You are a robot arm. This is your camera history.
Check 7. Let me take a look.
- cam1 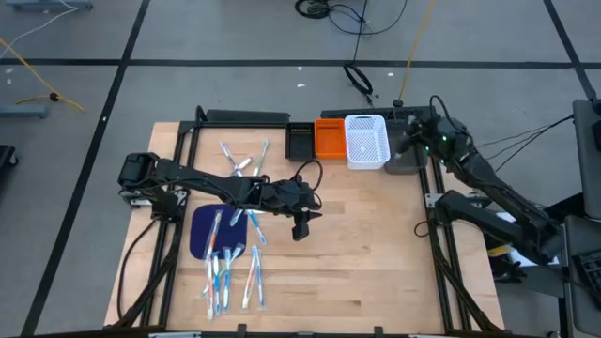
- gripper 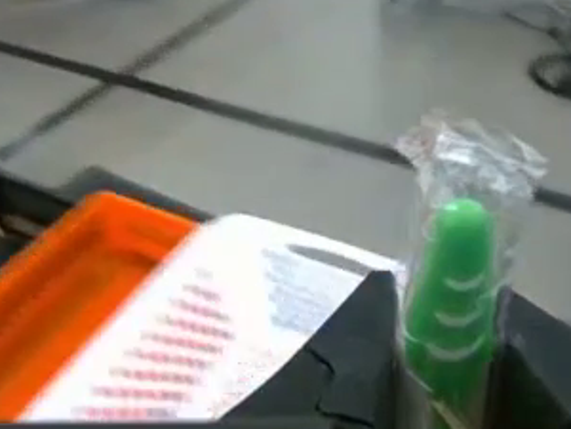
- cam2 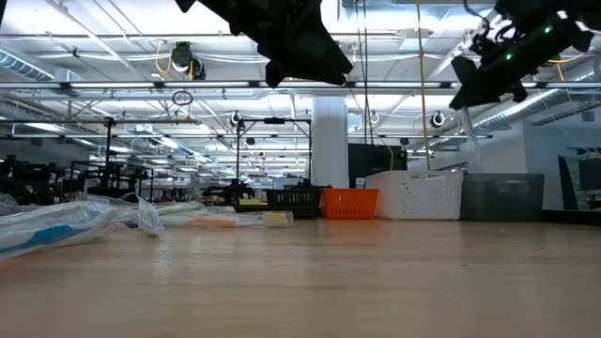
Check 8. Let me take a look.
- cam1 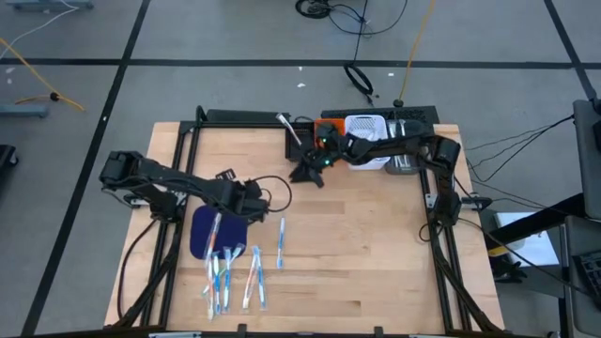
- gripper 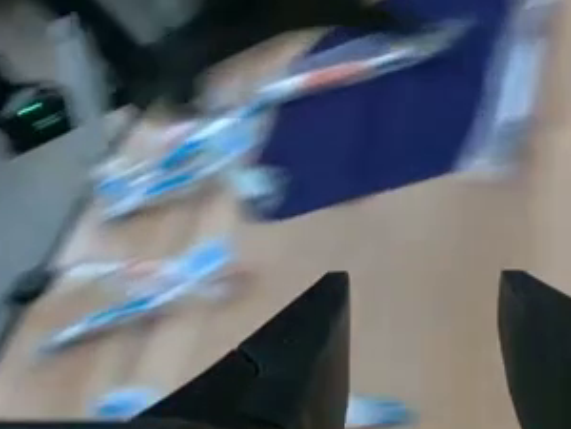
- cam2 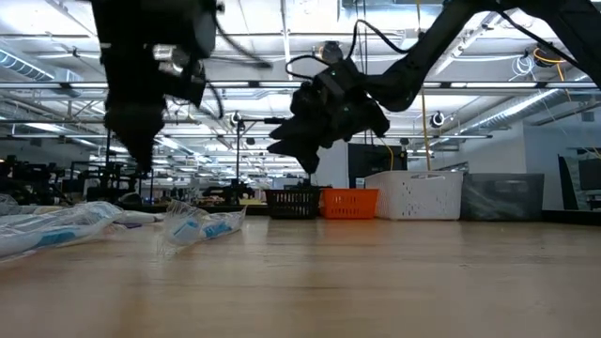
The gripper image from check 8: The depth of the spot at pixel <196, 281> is 36.2 centimeters.
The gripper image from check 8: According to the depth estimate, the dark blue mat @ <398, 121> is 34.8 centimeters from the camera.
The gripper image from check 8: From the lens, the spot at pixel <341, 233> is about 32.3 centimeters away.
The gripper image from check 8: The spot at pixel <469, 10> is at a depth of 37.3 centimeters.
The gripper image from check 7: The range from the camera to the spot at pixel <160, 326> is 31.9 centimeters.
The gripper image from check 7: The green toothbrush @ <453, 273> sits 7.6 centimeters from the camera.
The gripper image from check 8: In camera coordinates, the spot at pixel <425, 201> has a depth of 29.7 centimeters.
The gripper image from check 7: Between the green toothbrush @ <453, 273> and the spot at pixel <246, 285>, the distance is 28.8 centimeters.
